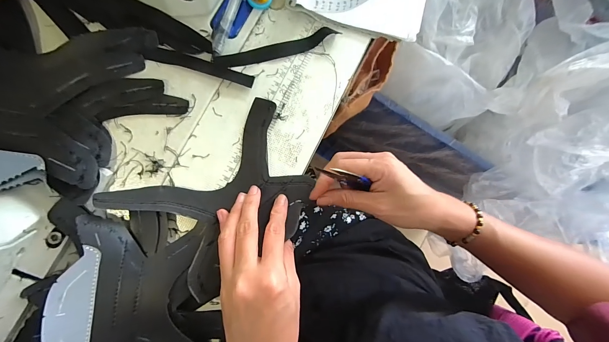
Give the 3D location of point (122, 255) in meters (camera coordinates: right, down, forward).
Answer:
(-0.152, 0.071, 0.223)

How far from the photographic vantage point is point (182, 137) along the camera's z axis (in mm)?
256

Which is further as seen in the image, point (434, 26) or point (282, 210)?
point (434, 26)

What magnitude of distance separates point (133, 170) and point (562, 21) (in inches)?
29.37

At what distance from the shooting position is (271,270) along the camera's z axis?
0.194 meters

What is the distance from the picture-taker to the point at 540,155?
0.390 m

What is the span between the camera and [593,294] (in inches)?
9.53

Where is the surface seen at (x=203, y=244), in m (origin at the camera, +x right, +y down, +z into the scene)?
(-0.092, 0.067, 0.242)

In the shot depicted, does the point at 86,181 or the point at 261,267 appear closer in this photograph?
the point at 261,267

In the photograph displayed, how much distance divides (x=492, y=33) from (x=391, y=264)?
1.441 feet

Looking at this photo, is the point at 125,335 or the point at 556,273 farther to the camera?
the point at 556,273

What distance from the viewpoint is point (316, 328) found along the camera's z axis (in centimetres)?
31.5

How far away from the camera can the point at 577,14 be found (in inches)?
19.11

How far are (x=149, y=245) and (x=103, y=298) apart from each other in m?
0.048

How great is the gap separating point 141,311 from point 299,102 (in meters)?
0.232

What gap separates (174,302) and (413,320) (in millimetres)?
204

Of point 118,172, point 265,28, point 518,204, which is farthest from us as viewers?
point 518,204

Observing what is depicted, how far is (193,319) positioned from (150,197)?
115 mm

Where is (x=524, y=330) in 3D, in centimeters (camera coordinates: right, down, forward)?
(35.3, 25.7, 42.9)

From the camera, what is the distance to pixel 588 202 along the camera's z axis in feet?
1.502

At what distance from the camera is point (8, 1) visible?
0.749ft

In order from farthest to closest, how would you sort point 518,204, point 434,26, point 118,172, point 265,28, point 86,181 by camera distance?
point 518,204 → point 434,26 → point 265,28 → point 118,172 → point 86,181

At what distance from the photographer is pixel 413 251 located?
1.444ft
